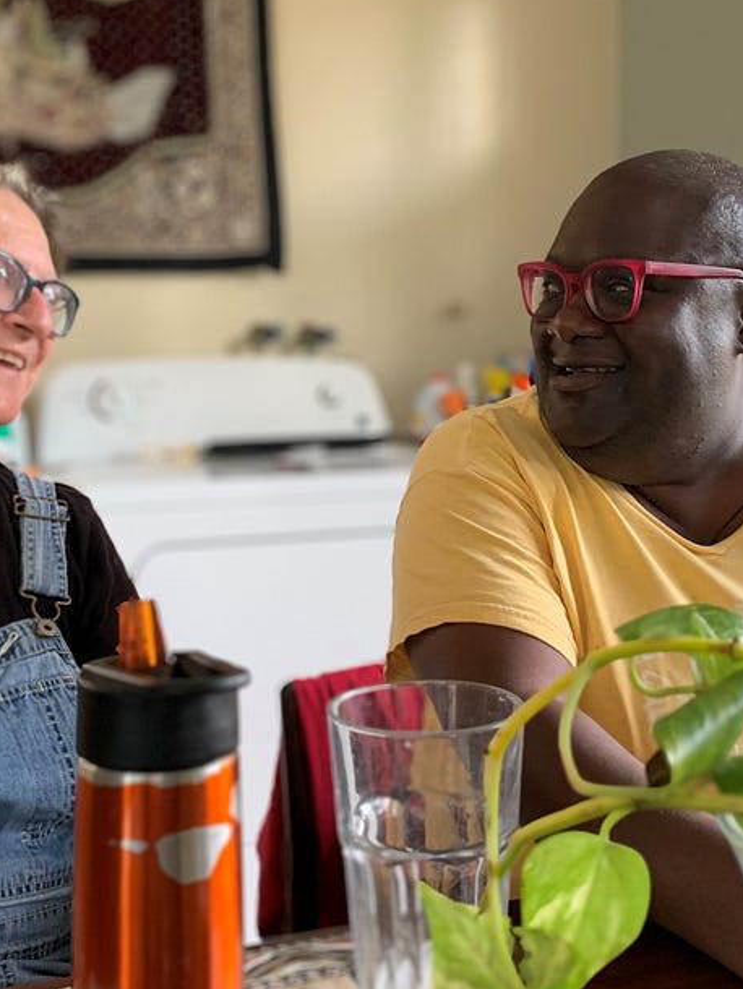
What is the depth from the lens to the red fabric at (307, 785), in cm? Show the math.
Opposite edges: (334, 671), (293, 933)
Actual size parallel to the image plane ~ 23.9 cm
Size in pixels = sqrt((334 - 293)**2 + (933 - 671)**2) = 265 px
Focal length ~ 1290 px
Distance = focal length * actual size / size in pixels = 1290 * 23.9 / 265 = 116.3 cm
